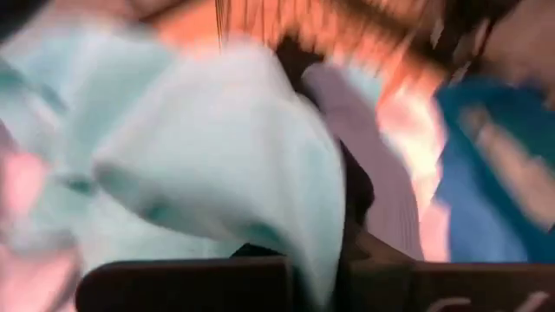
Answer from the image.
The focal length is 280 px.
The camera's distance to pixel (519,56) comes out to 45.1 centimeters.
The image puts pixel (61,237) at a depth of 18.8 centimeters.
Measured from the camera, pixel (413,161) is 27.8 centimeters away.
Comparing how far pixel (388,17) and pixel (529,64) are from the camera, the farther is pixel (388,17).
